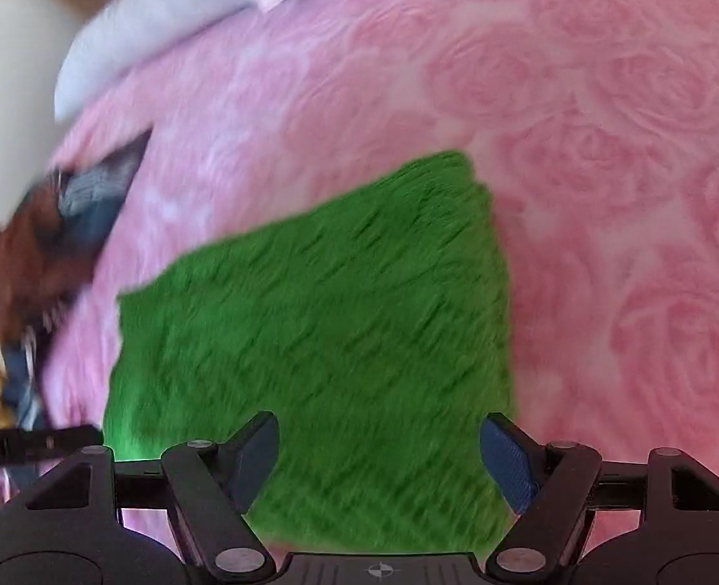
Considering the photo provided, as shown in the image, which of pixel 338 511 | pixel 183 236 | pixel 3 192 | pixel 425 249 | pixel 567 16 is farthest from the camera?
pixel 3 192

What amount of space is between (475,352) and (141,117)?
2.164 feet

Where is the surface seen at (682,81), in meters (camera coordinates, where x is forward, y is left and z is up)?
(0.266, -0.234, 0.158)

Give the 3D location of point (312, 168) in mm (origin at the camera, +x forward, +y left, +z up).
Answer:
(400, 41, 107)

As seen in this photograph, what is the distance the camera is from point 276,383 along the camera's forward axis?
262 millimetres

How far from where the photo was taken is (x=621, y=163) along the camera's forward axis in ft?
0.874

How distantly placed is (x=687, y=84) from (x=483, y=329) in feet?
0.815

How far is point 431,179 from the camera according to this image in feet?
0.910

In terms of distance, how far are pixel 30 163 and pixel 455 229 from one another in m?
1.867

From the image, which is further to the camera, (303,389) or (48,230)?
(48,230)

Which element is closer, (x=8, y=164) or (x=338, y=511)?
(x=338, y=511)

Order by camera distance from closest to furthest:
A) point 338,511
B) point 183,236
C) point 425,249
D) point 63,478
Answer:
point 63,478 → point 338,511 → point 425,249 → point 183,236

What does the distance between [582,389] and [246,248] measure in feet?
0.749

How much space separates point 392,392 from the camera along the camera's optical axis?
0.229 meters

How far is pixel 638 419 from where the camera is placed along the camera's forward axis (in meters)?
0.199

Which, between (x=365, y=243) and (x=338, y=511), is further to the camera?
(x=365, y=243)

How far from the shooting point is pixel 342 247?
0.933 feet

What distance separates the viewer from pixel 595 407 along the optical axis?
212 mm

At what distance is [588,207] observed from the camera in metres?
0.265

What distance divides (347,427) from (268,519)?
65mm

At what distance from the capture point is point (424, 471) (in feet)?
0.665

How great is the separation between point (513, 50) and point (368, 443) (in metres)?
0.331

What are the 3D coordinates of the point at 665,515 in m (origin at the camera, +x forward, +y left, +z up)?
(0.059, -0.049, -0.036)
